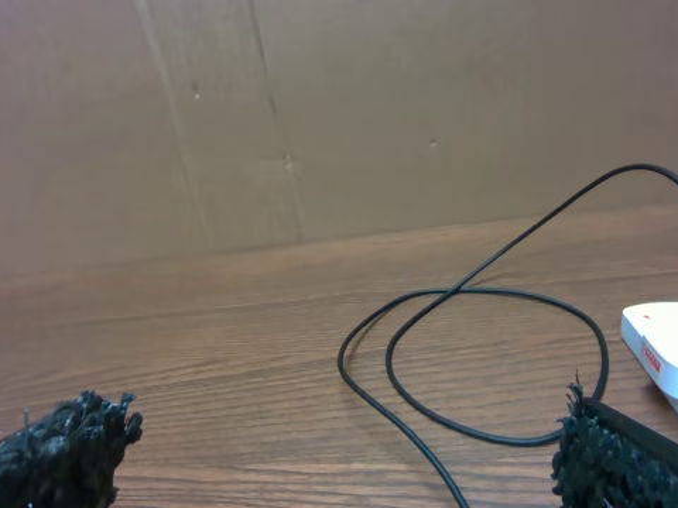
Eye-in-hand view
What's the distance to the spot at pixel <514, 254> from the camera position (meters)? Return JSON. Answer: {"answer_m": 0.520}
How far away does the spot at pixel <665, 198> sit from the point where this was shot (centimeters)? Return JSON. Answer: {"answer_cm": 56.6}
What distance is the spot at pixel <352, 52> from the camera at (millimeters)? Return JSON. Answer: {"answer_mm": 549}
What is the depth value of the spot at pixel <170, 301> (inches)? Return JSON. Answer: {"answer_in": 22.6}
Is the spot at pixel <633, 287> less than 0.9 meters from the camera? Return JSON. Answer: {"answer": true}
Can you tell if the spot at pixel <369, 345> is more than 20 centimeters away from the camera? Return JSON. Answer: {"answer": true}
